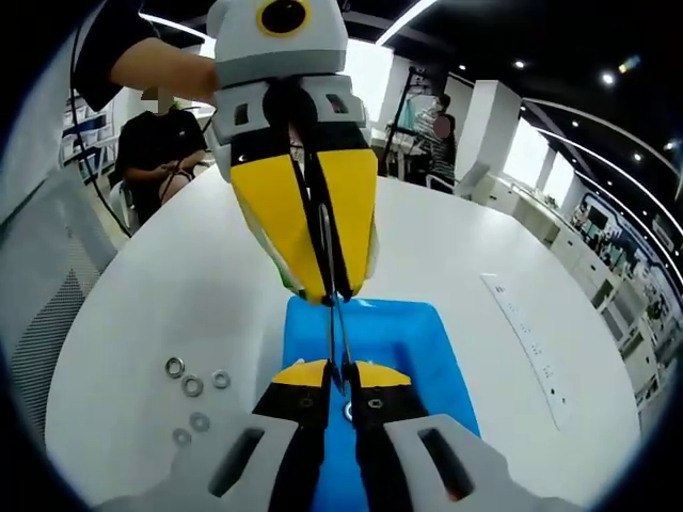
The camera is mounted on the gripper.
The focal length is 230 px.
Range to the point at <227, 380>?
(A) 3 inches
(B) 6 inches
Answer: B
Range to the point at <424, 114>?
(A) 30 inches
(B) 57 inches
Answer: B
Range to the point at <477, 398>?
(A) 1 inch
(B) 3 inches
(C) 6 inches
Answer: C
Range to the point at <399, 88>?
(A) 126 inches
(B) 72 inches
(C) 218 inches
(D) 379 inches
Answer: A
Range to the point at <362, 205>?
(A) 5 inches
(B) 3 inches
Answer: B
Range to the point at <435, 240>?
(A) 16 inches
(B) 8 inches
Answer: A
